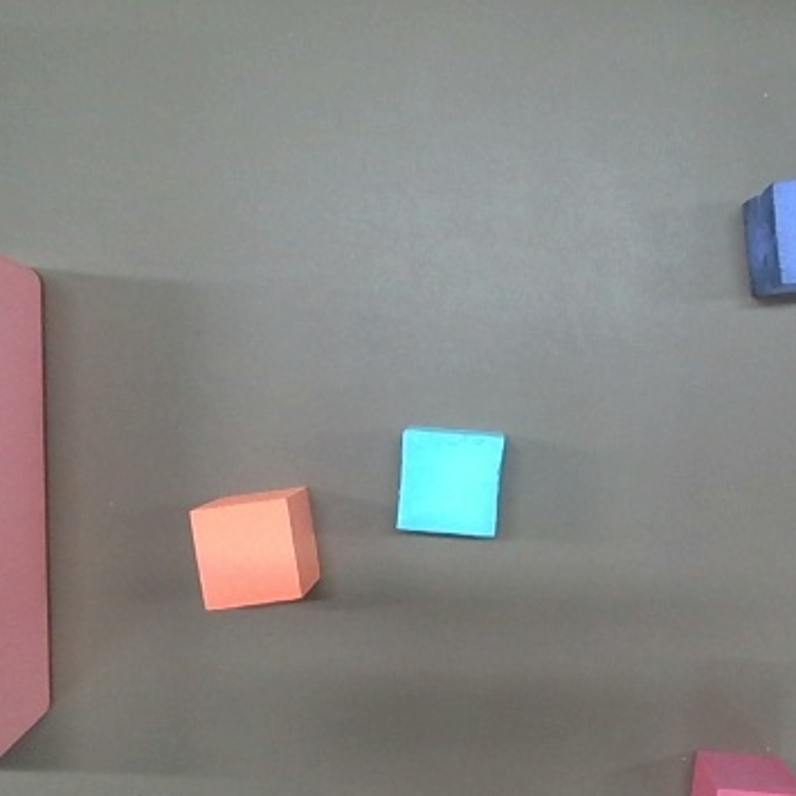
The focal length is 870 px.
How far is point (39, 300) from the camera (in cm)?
55.8
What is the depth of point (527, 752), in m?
0.599
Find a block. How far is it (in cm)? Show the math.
Position in the image: (255, 545)
Edge pixels: (248, 496), (263, 603)
Apparent size = √((263 - 248)² + (603 - 496)²) = 108 px
Physical size ≈ 6.5 cm
Distance from the camera = focal length · physical size / apparent size = 870 · 6.5 / 108 = 52.4 cm
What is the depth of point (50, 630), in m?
0.588
